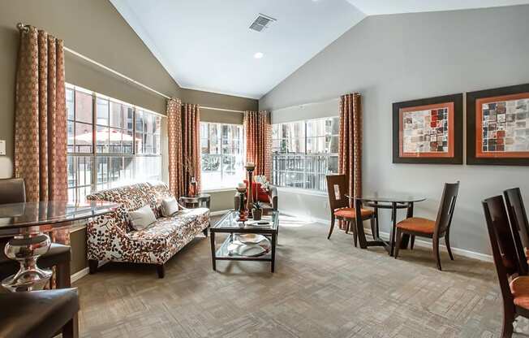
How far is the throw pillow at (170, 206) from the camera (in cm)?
416.8
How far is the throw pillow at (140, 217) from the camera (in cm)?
345.9
